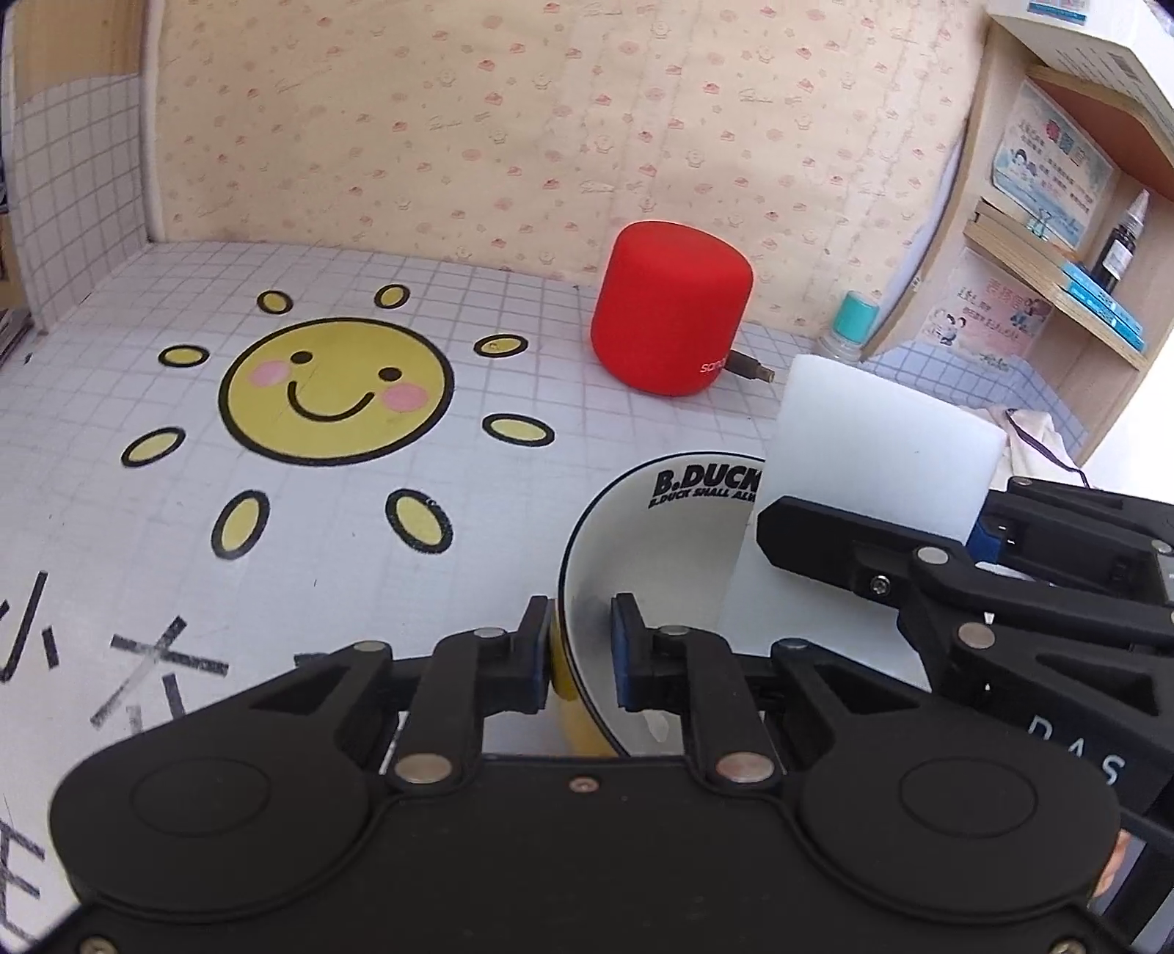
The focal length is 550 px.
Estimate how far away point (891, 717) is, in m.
0.064
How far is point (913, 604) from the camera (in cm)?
9.7
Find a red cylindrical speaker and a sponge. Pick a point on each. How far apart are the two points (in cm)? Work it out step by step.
Red cylindrical speaker: pixel (672, 309), depth ≈ 26.0 cm
Sponge: pixel (874, 478), depth ≈ 12.2 cm
Difference across the image ≈ 8.9 cm
Depth difference = 26.0 − 12.2 = 13.8 cm
Total distance = √(difference across the image² + depth difference²) = √(8.9² + 13.8²) = 16.4 cm
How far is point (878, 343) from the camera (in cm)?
39.6
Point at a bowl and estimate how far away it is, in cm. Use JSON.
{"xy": [661, 544], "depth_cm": 15.5}
